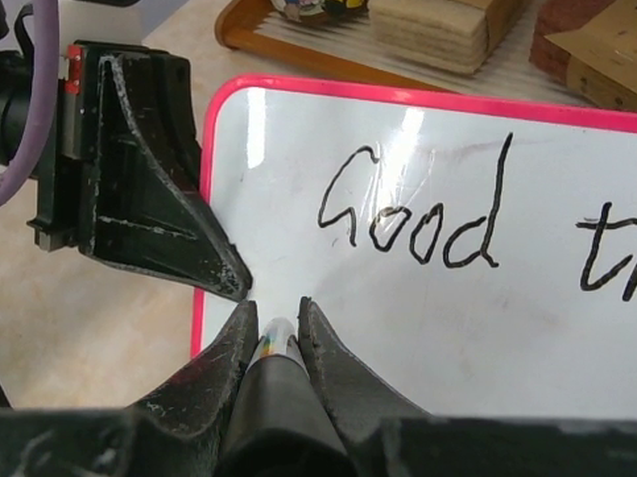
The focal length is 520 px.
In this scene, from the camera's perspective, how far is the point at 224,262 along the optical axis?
24.1cm

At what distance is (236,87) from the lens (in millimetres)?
229

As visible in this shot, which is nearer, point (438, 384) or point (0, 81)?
point (438, 384)

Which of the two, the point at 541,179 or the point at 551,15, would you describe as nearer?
the point at 541,179

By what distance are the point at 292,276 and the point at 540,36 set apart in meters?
0.28

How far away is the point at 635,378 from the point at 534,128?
9.1 centimetres

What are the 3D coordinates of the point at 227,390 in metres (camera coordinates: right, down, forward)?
(-0.016, 0.026, 0.089)

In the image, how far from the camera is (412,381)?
0.21 m

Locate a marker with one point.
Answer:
(276, 443)

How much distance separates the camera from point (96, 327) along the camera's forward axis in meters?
0.43

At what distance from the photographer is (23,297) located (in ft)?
1.54

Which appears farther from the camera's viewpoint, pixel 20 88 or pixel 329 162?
pixel 20 88

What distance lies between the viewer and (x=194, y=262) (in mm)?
247

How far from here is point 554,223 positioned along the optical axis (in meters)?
0.18

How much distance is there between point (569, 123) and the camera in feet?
0.57

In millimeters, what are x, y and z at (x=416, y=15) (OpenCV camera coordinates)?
(77, -178, 414)

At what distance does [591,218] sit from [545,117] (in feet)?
0.12

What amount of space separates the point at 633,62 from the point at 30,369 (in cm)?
50.3
